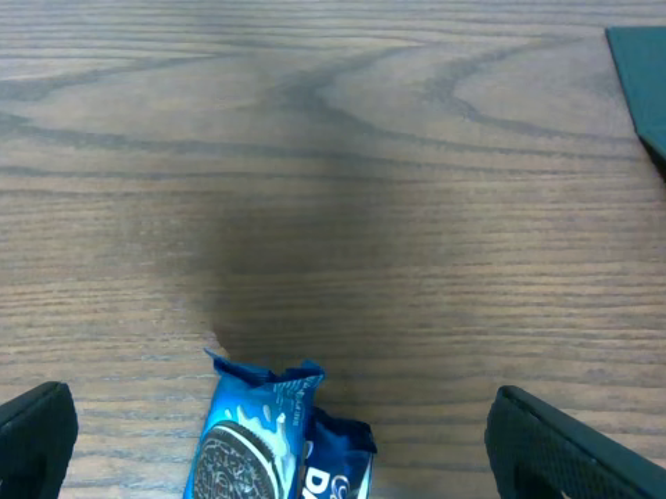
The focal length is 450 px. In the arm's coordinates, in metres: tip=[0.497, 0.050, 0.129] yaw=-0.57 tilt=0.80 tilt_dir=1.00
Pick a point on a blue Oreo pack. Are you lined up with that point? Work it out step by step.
Blue Oreo pack: at (249, 455)
Spot straight below the gripper: (275, 410)
Offset right in the image ≈ -0.011 m
Offset up in the image ≈ -0.016 m
Image right, in the arm's axes = (cos(yaw), sin(yaw)) = (cos(-0.57), sin(-0.57)) = (0.842, -0.540)
Image up, in the arm's axes = (-sin(yaw), cos(yaw)) = (0.540, 0.842)
Move = offset right × image right + offset up × image up = -0.011 × (0.842, -0.540) + (-0.016) × (0.540, 0.842) = (-0.018, -0.008) m
New position = tip + move = (0.497, 0.050) + (-0.018, -0.008) = (0.479, 0.042) m
Distance to move = √((-0.018)² + (-0.008)²) = 0.01970 m
Lined up (within 0.02 m)? 0.01970 < 0.02, so yes
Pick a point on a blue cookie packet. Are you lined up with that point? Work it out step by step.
Blue cookie packet: at (340, 451)
Spot straight below the gripper: (275, 410)
Offset right in the image ≈ 0.028 m
Offset up in the image ≈ -0.016 m
Image right, in the arm's axes = (cos(yaw), sin(yaw)) = (cos(-0.57), sin(-0.57)) = (0.842, -0.540)
Image up, in the arm's axes = (-sin(yaw), cos(yaw)) = (0.540, 0.842)
Move = offset right × image right + offset up × image up = 0.028 × (0.842, -0.540) + (-0.016) × (0.540, 0.842) = (0.015, -0.029) m
New position = tip + move = (0.497, 0.050) + (0.015, -0.029) = (0.512, 0.021) m
Distance to move = √(0.015² + (-0.029)²) = 0.033 m
Lined up (within 0.02 m)? 0.033 ≥ 0.02, so no
